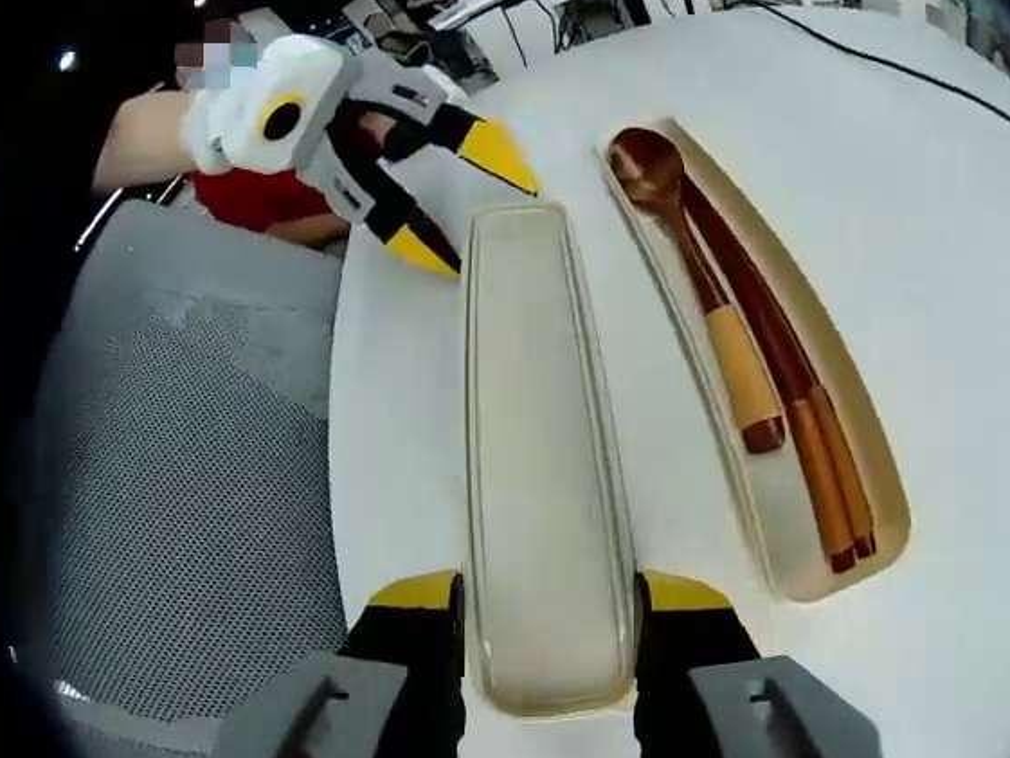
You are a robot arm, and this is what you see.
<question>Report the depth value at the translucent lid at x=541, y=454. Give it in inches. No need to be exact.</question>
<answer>6</answer>
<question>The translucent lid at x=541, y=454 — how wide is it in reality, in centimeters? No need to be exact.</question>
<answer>6</answer>
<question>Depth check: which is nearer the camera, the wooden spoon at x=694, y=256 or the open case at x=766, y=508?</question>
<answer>open case</answer>
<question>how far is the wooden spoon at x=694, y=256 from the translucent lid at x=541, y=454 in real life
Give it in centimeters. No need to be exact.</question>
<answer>10</answer>
